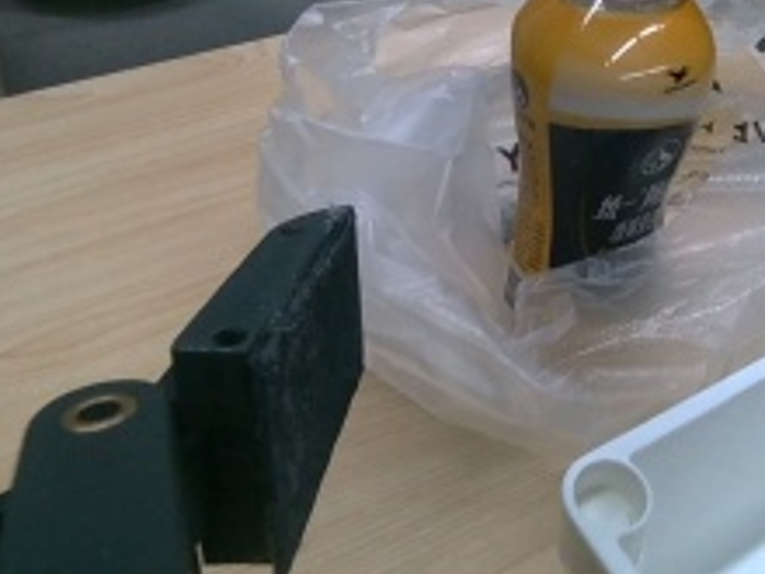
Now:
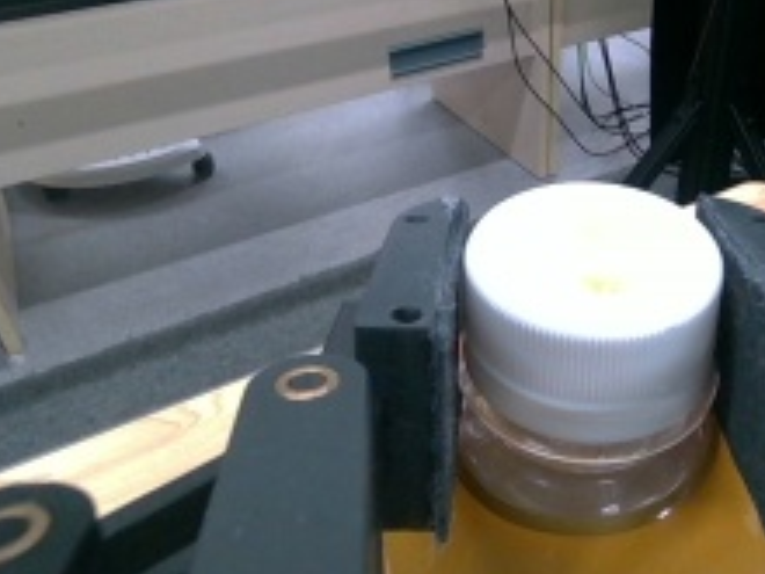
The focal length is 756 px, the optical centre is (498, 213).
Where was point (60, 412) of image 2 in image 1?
hidden
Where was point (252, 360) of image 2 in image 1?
hidden
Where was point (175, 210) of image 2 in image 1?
[166, 15]
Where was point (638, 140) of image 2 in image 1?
out of view
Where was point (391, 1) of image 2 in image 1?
out of view
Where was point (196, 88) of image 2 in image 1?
out of view
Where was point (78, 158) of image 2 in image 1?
out of view
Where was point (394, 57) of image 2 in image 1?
out of view
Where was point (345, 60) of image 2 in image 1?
out of view
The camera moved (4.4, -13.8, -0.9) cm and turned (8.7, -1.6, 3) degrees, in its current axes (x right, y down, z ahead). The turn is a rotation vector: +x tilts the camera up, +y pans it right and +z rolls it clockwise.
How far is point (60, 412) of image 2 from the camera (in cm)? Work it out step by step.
Match in image 1: hidden, so can't triangulate
Depth: about 124.6 cm
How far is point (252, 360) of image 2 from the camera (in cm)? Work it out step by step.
Match in image 1: hidden, so can't triangulate
Depth: about 134.1 cm
